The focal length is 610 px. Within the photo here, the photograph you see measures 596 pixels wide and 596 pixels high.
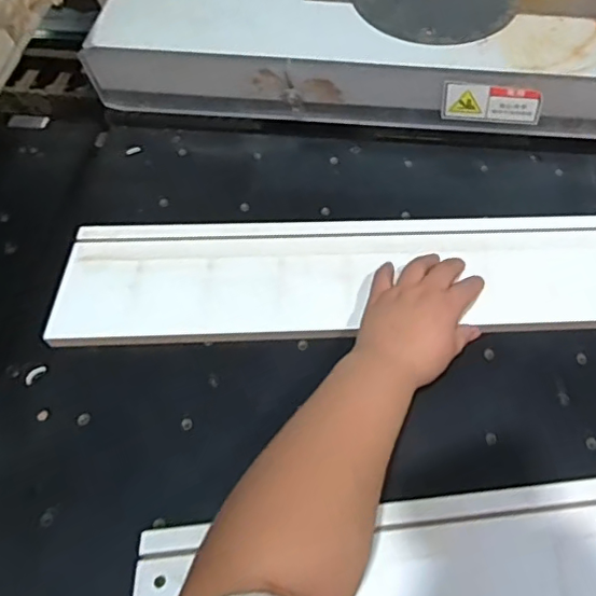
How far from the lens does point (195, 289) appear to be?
1.929 ft

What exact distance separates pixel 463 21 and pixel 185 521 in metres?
0.523

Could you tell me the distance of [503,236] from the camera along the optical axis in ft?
1.869

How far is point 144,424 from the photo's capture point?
54.3 cm

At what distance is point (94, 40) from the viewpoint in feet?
2.078

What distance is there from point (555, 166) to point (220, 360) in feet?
1.317

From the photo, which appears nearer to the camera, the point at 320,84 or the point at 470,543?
the point at 470,543

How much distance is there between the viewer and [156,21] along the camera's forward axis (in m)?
0.643

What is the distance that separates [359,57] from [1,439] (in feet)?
1.492

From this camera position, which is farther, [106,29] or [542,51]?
[106,29]

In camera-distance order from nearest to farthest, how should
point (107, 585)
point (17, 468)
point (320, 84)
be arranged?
point (107, 585), point (17, 468), point (320, 84)

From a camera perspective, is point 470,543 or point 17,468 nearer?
point 470,543

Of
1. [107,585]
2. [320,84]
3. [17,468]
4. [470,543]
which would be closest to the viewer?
[470,543]

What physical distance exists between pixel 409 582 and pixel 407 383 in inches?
5.34

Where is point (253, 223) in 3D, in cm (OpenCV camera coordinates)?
(-3.8, -7.6, 62.3)

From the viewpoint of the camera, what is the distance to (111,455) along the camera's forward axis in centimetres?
53.8

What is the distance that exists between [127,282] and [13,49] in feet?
0.694

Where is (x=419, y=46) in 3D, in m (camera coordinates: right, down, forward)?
(0.122, -0.252, 0.577)

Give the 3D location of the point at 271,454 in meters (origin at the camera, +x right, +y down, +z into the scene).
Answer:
(-0.012, 0.094, 0.394)

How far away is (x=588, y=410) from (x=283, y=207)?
35.5cm

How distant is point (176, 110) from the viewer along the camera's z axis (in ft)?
2.219

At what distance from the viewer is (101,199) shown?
2.190ft

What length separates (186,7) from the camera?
65.1 cm
